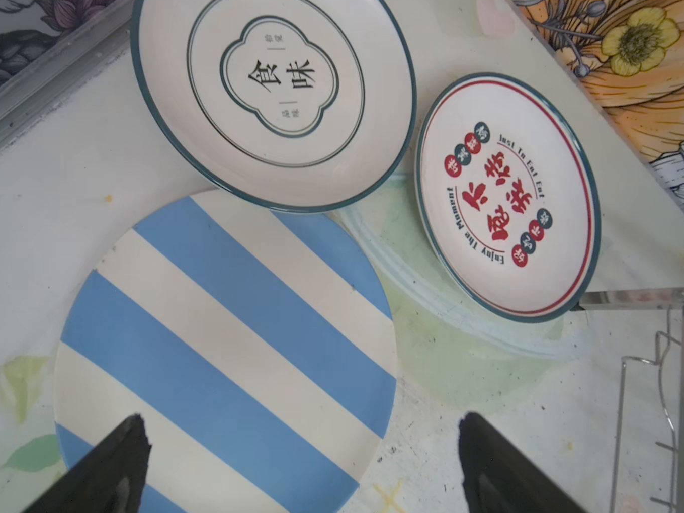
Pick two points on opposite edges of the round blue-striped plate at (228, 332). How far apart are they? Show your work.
Physical size ≈ 20.0 cm
Edge pixels: (55, 373), (395, 373)
Size in the image = 395 - 55 = 340 px
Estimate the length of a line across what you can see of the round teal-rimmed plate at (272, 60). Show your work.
Physical size ≈ 19.5 cm
Edge pixels: (138, 82), (414, 82)
Size in the image = 414 - 138 = 276 px
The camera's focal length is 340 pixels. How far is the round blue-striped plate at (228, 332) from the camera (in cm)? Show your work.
Distance from the camera = focal length * physical size / size in the image = 340 * 20.0 / 340 = 20.0 cm
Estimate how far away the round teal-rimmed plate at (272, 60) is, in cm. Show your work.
Distance from the camera = focal length * physical size / size in the image = 340 * 19.5 / 276 = 24.0 cm
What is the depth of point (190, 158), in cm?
19.7
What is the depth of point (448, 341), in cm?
26.4
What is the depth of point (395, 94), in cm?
26.2
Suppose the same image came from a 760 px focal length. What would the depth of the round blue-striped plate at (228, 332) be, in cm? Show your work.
Distance from the camera = focal length * physical size / size in the image = 760 * 20.0 / 340 = 44.7 cm
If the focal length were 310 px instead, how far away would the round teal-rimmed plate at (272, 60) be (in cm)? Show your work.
Distance from the camera = focal length * physical size / size in the image = 310 * 19.5 / 276 = 21.9 cm
